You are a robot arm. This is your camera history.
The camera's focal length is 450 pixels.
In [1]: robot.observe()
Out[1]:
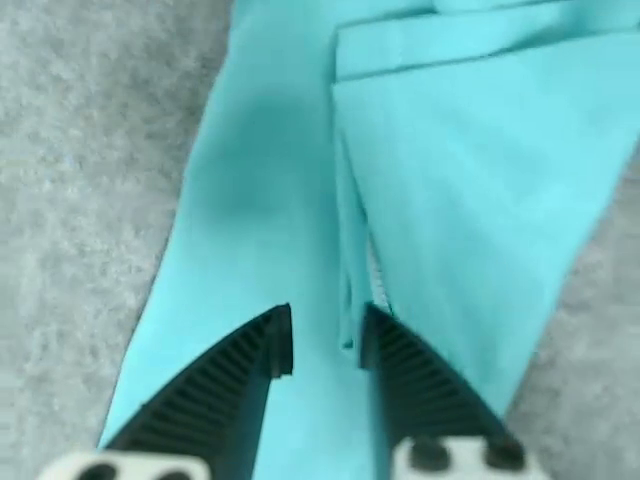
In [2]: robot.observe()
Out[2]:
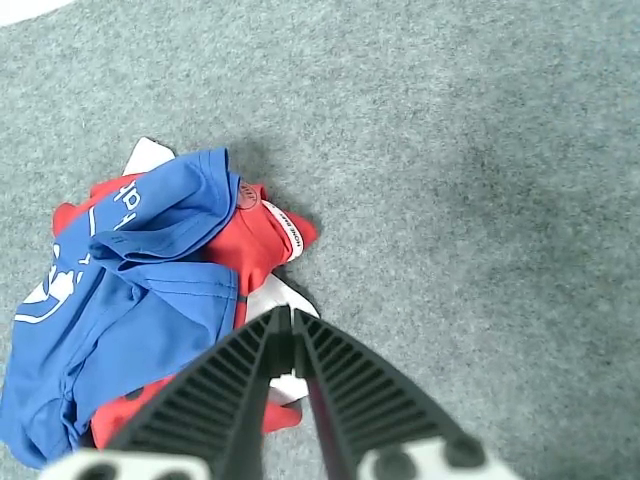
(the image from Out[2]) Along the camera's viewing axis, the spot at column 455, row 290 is 293mm out.
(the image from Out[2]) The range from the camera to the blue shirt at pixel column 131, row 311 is 277mm.
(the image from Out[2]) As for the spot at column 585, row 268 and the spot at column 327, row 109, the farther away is the spot at column 327, row 109.
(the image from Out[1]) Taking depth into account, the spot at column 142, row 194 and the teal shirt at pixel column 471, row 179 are 120mm apart.
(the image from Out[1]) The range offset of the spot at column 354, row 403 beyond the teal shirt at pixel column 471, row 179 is 23mm.
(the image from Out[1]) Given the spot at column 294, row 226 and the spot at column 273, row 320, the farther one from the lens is the spot at column 294, row 226.
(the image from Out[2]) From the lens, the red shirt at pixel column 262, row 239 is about 279mm away.
